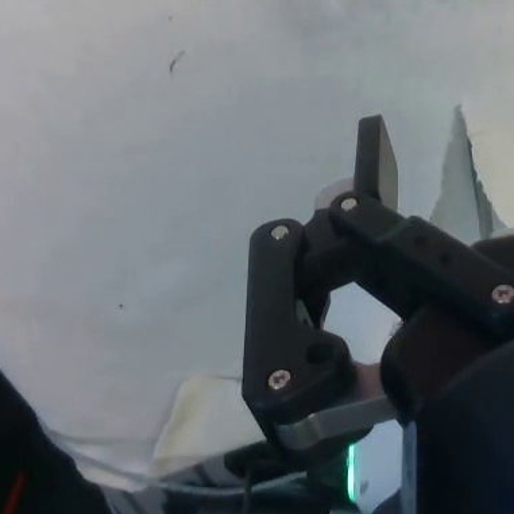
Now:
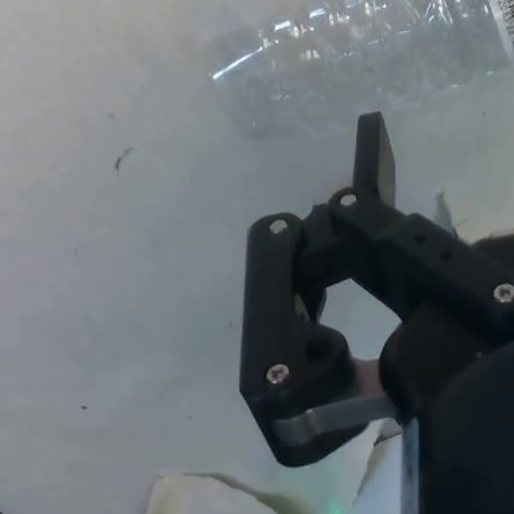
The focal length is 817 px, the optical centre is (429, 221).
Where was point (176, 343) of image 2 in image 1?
[210, 245]
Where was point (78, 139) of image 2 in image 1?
[138, 42]
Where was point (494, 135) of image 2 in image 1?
[508, 51]
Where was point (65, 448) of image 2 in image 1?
[101, 347]
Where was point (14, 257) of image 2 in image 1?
[70, 154]
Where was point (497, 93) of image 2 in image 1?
[513, 11]
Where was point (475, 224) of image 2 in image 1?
[489, 139]
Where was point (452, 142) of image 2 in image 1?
[471, 57]
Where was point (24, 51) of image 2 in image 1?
out of view
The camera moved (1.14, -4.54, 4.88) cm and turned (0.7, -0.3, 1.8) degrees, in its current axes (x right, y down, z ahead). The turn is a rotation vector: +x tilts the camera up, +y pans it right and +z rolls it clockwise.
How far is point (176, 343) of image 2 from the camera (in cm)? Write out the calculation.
Match in image 1: (210, 245)
Lens distortion: small
Without the rotation = (210, 245) rotated by (-0.7, 0.3, -1.8) degrees = (215, 262)
Parallax in y = 262 - 343 = -81 px
Pixels from centre = 262 - 221 = 41 px
Depth = (focal length · move down - pixels from centre · move ahead) / parallax = (817 · (-4.54) - 41 · 4.88) / (-81) = (-3709.18 - 200.08) / (-81) = -3909.26 / (-81) = 48.3 cm
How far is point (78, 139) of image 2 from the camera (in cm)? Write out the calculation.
Match in image 1: (138, 42)
Lens distortion: small
Without the rotation = (138, 42) rotated by (-0.7, 0.3, -1.8) degrees = (138, 62)
Parallax in y = 62 - 139 = -77 px
Pixels from centre = 62 - 221 = -159 px
Depth = (focal length · move down - pixels from centre · move ahead) / parallax = (817 · (-4.54) - (-159) · 4.88) / (-77) = (-3709.18 - (-775.92)) / (-77) = -2933.26 / (-77) = 38.1 cm
